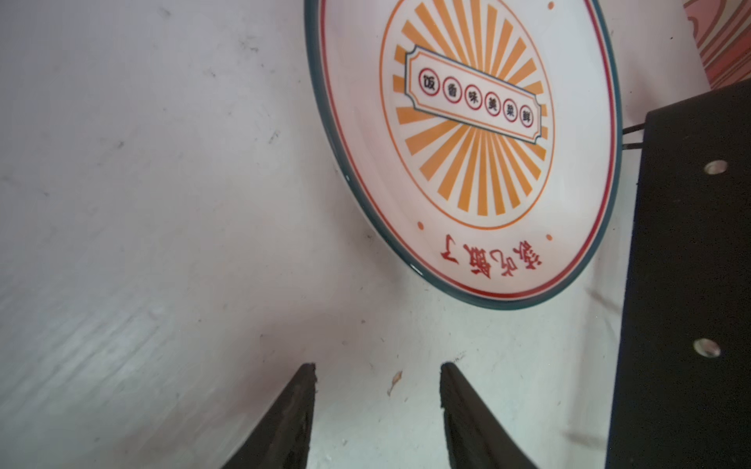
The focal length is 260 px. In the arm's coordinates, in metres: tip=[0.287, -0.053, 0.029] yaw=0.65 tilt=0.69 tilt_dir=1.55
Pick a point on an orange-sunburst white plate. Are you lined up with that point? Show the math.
Orange-sunburst white plate: pixel (468, 93)
Going straight down, the gripper lands at: (354, 360)
Gap right in the image ≈ 0.062 m
Gap up in the image ≈ 0.121 m
Image right, in the arm's axes = (cos(yaw), sin(yaw)) = (cos(0.65), sin(0.65)) = (0.796, 0.605)
Image up, in the arm's axes = (-sin(yaw), cos(yaw)) = (-0.605, 0.796)
Move = gap right · image right + gap up · image up = 0.062 · (0.796, 0.605) + 0.121 · (-0.605, 0.796) = (-0.024, 0.134) m
New position = tip + move = (0.287, -0.053) + (-0.024, 0.134) = (0.263, 0.081) m
Length of the move = √((-0.024)² + 0.134²) = 0.136 m
Lined up (within 0.02 m)? 0.136 ≥ 0.02, so no
